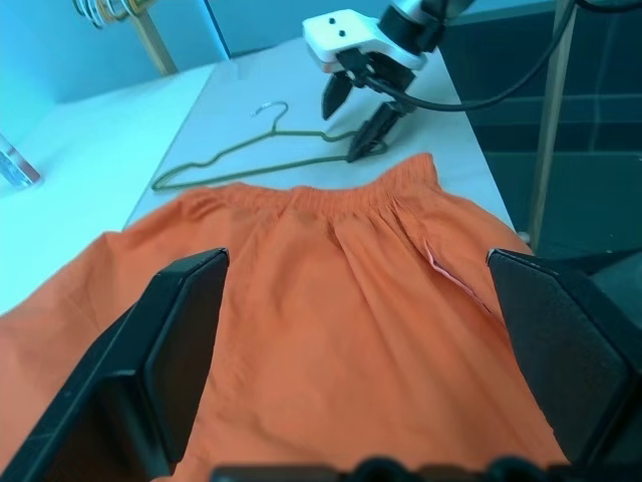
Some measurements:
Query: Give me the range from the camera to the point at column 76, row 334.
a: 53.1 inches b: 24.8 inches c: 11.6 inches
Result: c: 11.6 inches
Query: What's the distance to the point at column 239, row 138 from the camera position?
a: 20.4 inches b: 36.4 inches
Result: a: 20.4 inches
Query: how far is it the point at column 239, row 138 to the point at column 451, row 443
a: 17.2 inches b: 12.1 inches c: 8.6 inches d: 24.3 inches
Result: a: 17.2 inches
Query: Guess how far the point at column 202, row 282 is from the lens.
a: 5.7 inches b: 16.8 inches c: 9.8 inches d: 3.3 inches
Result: d: 3.3 inches
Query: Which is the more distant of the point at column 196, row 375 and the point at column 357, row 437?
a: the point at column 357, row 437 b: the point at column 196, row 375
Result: a: the point at column 357, row 437
